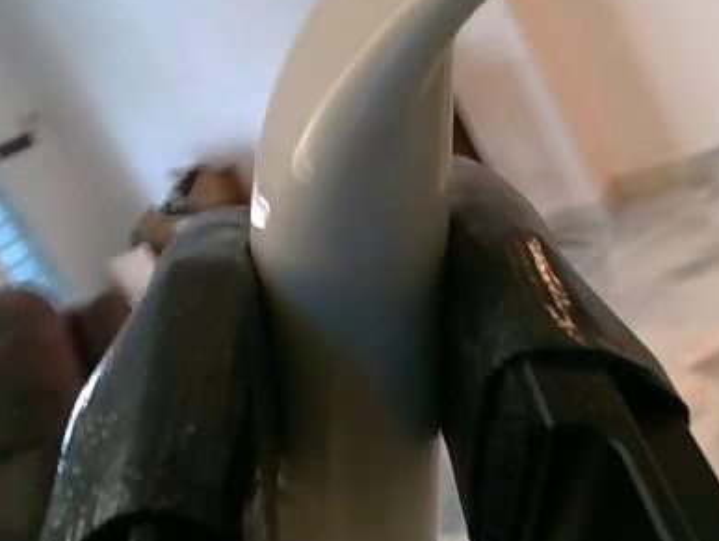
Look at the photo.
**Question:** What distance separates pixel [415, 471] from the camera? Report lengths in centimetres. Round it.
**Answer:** 9

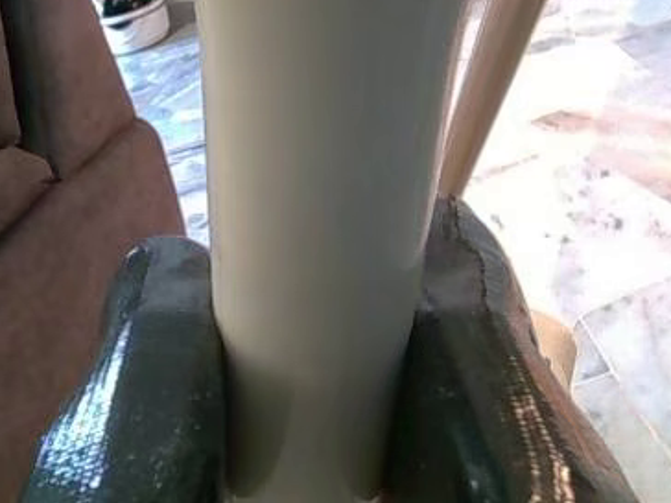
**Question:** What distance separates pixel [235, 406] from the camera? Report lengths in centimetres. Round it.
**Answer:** 8

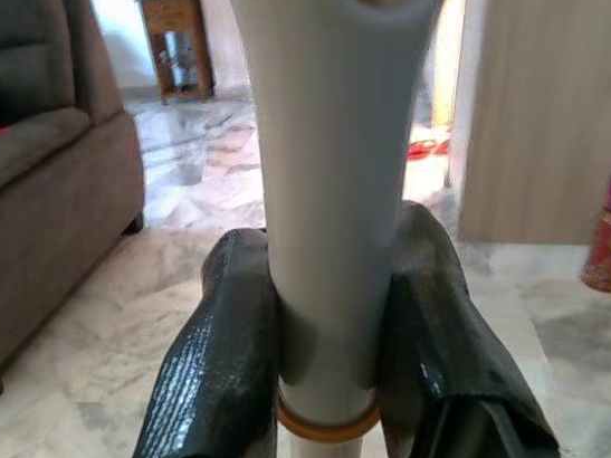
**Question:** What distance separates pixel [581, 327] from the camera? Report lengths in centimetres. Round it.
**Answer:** 109

